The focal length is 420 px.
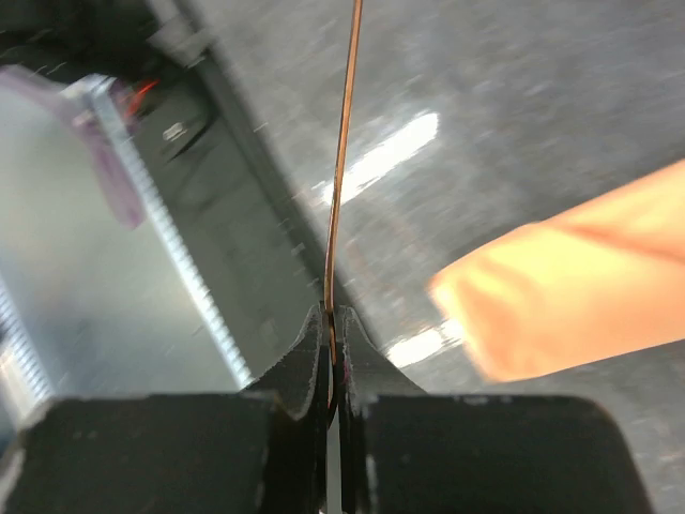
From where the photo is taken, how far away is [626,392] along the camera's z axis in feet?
0.82

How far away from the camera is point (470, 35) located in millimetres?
255

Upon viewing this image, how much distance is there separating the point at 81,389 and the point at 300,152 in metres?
0.44

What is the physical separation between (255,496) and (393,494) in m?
0.01

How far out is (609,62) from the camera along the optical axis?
226 mm

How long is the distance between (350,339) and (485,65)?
0.22 metres

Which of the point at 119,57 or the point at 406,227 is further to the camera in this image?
the point at 119,57

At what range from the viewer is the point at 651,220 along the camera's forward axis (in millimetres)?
219

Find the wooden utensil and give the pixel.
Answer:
(343, 161)

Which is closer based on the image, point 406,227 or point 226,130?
point 406,227

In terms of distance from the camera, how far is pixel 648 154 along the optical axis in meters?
0.23

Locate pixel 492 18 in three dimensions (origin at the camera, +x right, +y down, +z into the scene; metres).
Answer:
(0.091, -0.143, 0.248)

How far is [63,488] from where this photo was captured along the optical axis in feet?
0.10

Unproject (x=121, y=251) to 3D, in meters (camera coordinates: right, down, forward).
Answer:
(-0.233, -0.007, 0.442)

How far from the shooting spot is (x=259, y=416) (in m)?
0.03

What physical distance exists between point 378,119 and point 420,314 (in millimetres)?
141

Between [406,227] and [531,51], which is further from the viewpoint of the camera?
[406,227]

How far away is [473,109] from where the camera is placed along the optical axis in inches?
10.32
